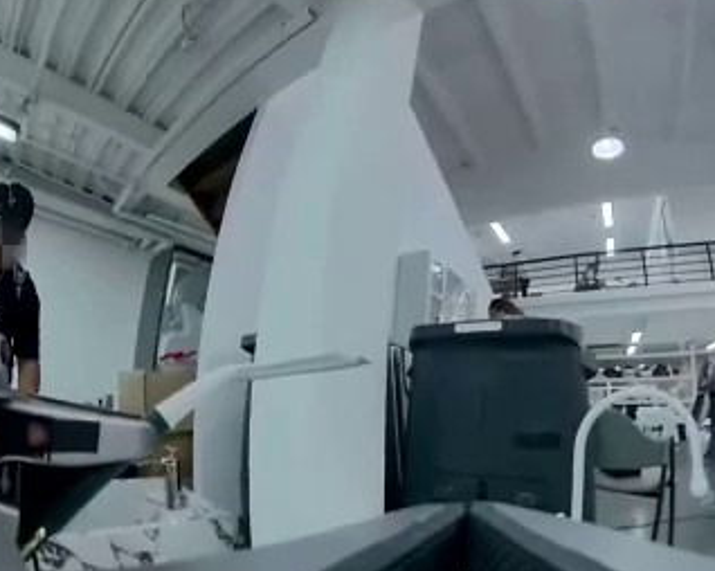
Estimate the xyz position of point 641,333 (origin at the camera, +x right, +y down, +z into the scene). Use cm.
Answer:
(470.7, 71.4, 433.2)

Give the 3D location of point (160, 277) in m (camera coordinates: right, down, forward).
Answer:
(-1.292, -0.074, 2.255)

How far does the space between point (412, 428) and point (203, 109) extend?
2.086 m

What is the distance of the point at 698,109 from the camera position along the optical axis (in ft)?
10.369

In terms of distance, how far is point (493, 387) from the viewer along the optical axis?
0.802m

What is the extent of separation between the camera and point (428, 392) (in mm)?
917

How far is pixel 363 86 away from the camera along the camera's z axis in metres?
0.913

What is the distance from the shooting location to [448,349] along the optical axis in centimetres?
91.6

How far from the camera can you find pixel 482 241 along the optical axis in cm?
636.8

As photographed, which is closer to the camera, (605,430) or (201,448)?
(605,430)

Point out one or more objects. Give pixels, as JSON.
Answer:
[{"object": "squeegee blade", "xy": [264, 372]}]

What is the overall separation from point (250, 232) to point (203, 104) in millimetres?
1022

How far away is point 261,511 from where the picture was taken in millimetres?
683

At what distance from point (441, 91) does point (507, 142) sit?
146.3 centimetres

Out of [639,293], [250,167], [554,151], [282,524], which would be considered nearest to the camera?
[282,524]

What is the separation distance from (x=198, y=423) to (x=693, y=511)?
2886mm

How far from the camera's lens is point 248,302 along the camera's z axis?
139.3cm
